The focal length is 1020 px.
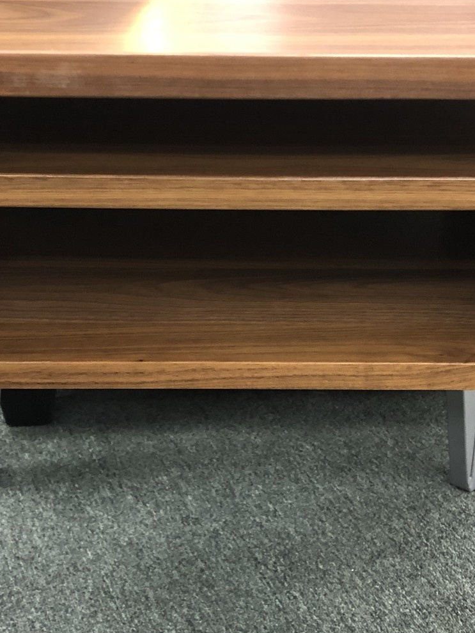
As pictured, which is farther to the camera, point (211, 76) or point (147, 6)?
point (147, 6)

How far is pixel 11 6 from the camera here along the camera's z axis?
2.20 ft

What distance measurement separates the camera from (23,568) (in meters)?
1.03

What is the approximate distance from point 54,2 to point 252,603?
594mm

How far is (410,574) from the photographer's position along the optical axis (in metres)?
1.03

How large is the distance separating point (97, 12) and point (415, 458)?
75 centimetres

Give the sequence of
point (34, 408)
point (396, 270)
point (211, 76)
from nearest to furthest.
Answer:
point (211, 76) → point (396, 270) → point (34, 408)

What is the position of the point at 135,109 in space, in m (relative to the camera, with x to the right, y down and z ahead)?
(-0.08, -0.16, 0.78)

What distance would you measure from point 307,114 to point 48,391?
2.10ft

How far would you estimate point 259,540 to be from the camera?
108 cm

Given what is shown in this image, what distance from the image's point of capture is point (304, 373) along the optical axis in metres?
0.66

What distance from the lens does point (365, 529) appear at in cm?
110

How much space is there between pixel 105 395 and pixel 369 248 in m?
0.63

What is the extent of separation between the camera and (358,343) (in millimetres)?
680

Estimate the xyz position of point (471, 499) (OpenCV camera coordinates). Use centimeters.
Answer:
(27, 21, 115)

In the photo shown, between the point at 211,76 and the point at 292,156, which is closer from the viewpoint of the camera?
the point at 211,76

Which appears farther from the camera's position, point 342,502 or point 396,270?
point 342,502

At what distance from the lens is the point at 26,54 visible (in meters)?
0.55

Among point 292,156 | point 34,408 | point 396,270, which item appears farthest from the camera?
point 34,408

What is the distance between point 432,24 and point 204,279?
25cm

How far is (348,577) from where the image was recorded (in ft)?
3.36

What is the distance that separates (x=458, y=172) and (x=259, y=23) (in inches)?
6.0

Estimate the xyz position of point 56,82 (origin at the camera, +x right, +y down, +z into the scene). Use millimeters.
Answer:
(-97, -125, 548)
